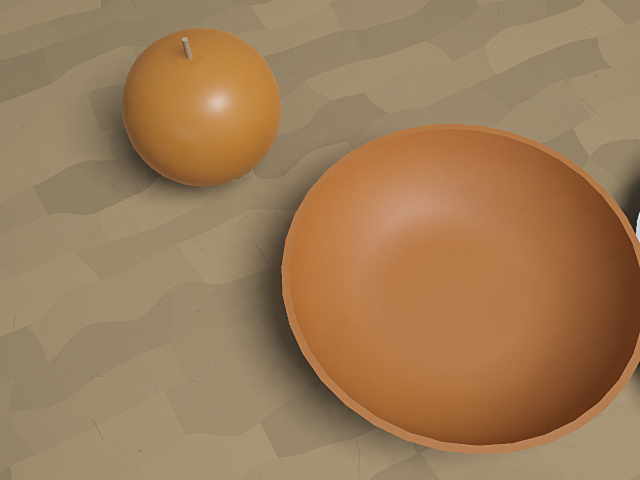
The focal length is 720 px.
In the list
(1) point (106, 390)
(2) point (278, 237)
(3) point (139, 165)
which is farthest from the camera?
(3) point (139, 165)

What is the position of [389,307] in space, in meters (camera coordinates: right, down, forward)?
(0.030, 0.029, 0.307)

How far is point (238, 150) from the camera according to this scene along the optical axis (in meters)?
0.305

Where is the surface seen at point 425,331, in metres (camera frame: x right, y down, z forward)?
(0.044, 0.038, 0.301)

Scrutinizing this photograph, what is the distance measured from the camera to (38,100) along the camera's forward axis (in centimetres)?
37.3

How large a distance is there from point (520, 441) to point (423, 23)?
236 millimetres

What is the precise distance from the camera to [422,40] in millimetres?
386

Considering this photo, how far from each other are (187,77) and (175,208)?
7.0cm

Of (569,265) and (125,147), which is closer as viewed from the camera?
(569,265)

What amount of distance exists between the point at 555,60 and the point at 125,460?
0.934 ft

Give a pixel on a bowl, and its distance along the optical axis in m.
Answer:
(465, 288), 0.311 m

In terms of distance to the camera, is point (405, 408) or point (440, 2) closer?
point (405, 408)

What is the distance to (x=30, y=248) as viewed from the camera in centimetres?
33.1

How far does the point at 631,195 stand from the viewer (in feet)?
1.102

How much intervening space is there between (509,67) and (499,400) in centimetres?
18.1

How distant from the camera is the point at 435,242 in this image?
322mm

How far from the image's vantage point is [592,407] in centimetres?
25.4

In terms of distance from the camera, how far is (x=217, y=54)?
300 millimetres
